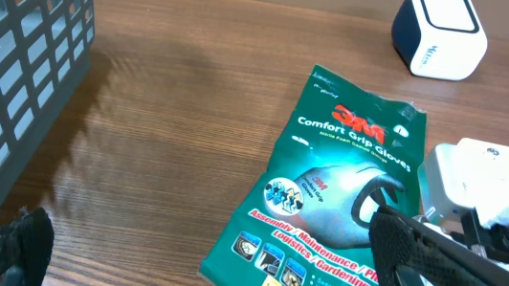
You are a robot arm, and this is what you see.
- the teal packet seen at (x=347, y=157) distance (gripper tips): 223 mm
